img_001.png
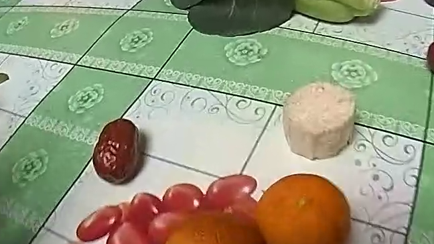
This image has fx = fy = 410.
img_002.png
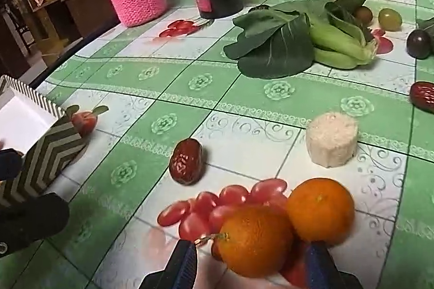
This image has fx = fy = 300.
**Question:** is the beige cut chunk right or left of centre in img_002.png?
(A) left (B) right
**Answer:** B

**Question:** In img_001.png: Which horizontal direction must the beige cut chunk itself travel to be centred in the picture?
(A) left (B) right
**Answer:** A

